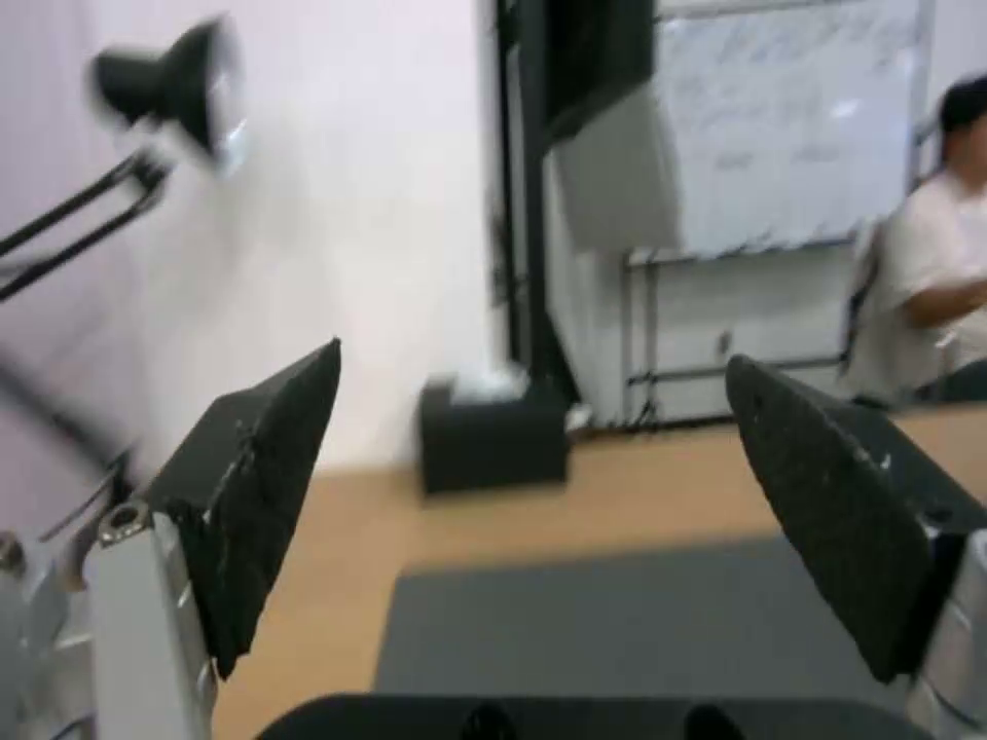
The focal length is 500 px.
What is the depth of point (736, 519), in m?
0.574
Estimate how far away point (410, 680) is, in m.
0.401
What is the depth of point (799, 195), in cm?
287.9
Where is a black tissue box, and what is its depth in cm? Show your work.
Location: (502, 443)
Edges: (420, 439), (565, 430)
Size in the image = sqrt((565 - 420)^2 + (439 - 430)^2) = 145 px
Physical size ≈ 18.5 cm
Distance = focal length * physical size / size in the image = 500 * 18.5 / 145 = 63.8 cm
